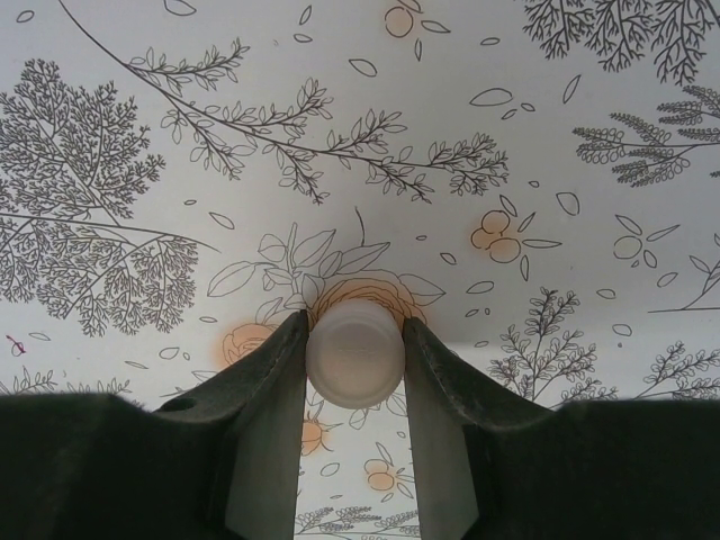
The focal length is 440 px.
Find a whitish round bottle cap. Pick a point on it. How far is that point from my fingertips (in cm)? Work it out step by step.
Where the fingertips would meet: pixel (357, 325), depth ≈ 14.9 cm
Whitish round bottle cap: pixel (356, 349), depth ≈ 13.3 cm
Forward = object depth − fingertip depth = 13.3 − 14.9 = -1.6 cm
Right of the fingertips ≈ 0.0 cm
Down from the fingertips ≈ 0.5 cm
Total distance = √(forward² + right² + down²) = √((-1.6)² + 0.0² + 0.5²) = 1.7 cm
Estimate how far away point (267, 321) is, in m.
0.15
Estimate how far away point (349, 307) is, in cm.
13.8
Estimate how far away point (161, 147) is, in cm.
13.3
